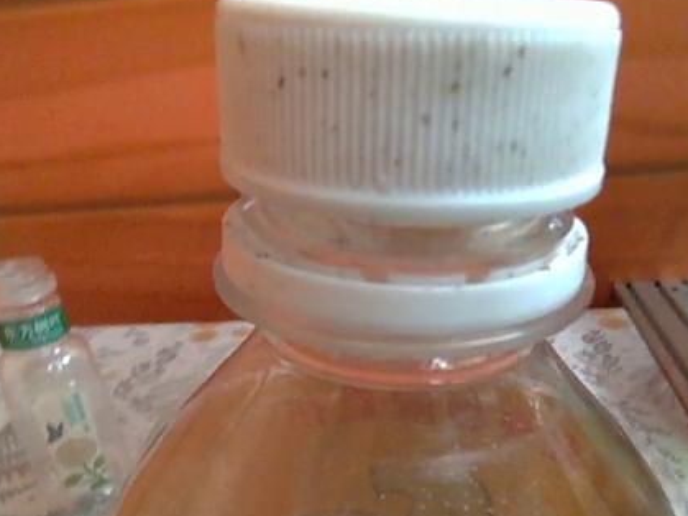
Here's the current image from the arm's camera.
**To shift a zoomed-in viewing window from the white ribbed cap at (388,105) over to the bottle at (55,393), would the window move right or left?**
left

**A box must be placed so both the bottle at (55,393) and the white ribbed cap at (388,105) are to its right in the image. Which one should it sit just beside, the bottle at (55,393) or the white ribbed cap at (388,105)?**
the bottle

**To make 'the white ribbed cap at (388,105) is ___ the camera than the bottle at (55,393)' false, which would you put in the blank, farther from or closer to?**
farther from

